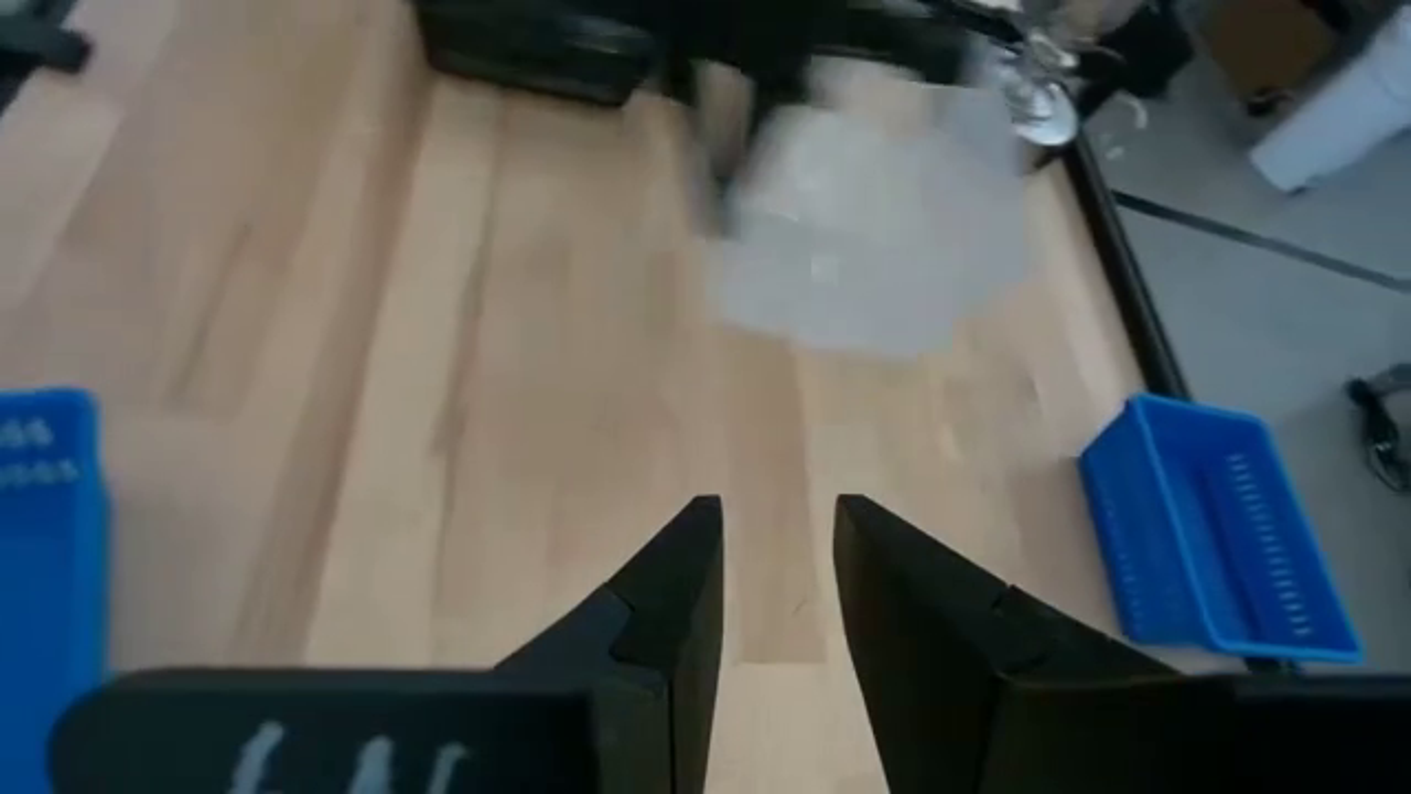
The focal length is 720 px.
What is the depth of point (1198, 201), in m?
2.435
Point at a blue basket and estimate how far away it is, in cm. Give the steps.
Pixel: (1218, 570)
Edges: (1112, 584), (1297, 507)
Size in pixels = √((1297 − 1112)² + (584 − 507)²) = 200 px
True size ≈ 12.6 cm
Distance = focal length × true size / size in pixels = 720 × 12.6 / 200 = 45.4 cm
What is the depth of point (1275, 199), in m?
2.631
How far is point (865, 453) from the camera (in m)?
0.422
